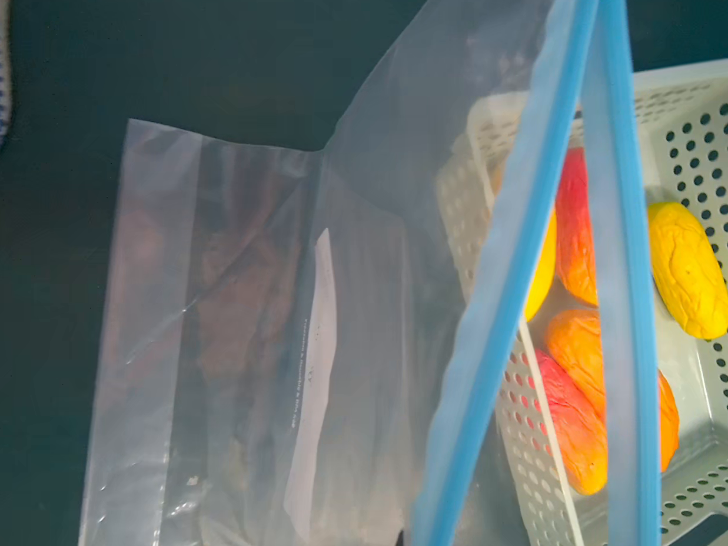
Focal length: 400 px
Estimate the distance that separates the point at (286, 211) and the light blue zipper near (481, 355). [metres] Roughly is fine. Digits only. 0.23
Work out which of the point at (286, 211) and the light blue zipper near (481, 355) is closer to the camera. light blue zipper near (481, 355)
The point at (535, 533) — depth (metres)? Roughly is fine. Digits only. 0.27
